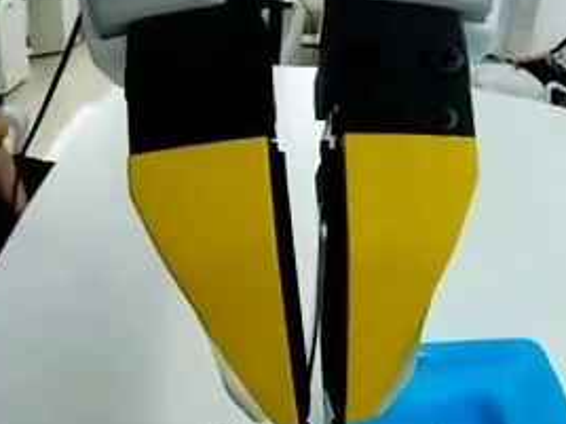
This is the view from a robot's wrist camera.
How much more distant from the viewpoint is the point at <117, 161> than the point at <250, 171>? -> Roughly 15.2 inches farther from the camera.
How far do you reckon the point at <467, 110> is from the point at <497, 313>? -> Straight line: 11.2 inches.
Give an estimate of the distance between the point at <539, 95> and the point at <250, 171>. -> roughly 88.9 inches
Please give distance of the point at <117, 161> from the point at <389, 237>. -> My estimate is 17.0 inches.
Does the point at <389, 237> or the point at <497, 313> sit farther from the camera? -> The point at <497, 313> is further away.
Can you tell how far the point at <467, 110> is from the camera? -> About 2.5 inches.
